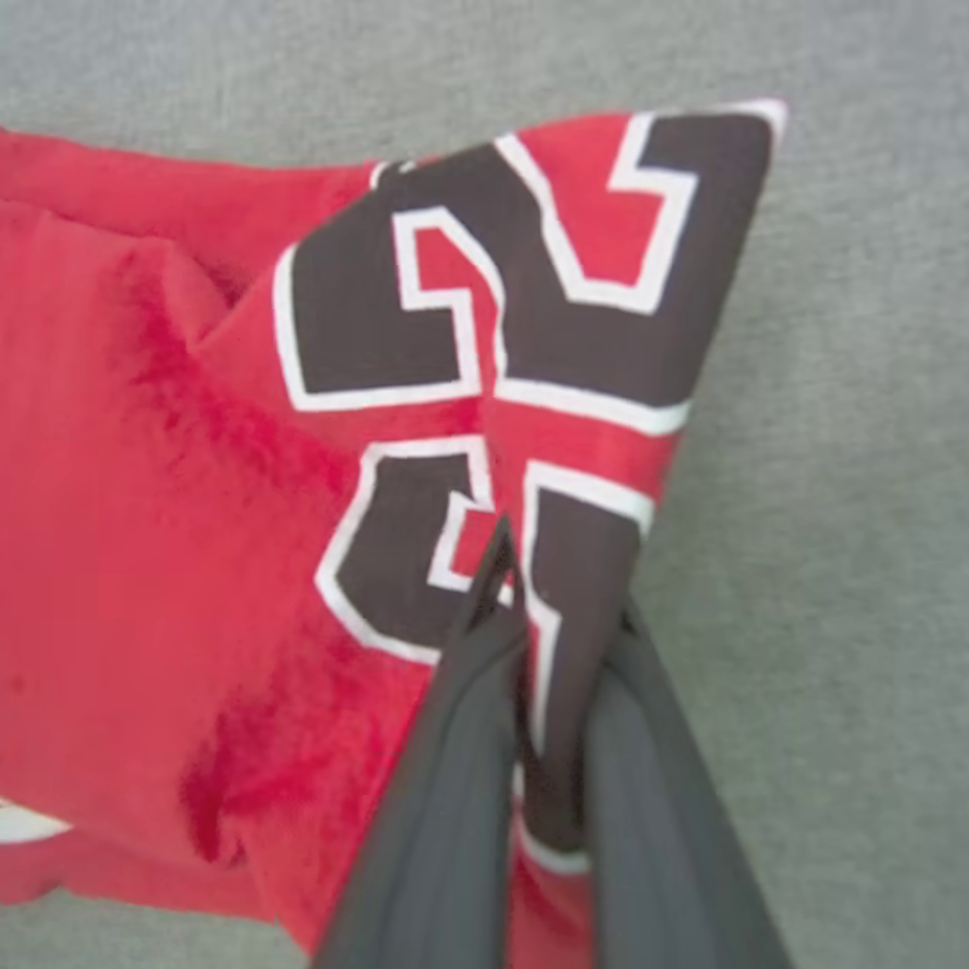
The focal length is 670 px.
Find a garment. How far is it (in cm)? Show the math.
Position in the image: (181, 395)
Edge pixels: (167, 904), (239, 168)
Apparent size = sqrt((239 - 167)^2 + (904 - 168)^2) = 740 px
Physical size ≈ 16.5 cm
Distance = focal length * physical size / apparent size = 670 * 16.5 / 740 = 14.9 cm
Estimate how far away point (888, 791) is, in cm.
12.4
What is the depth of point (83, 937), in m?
0.156
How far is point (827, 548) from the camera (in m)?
0.129
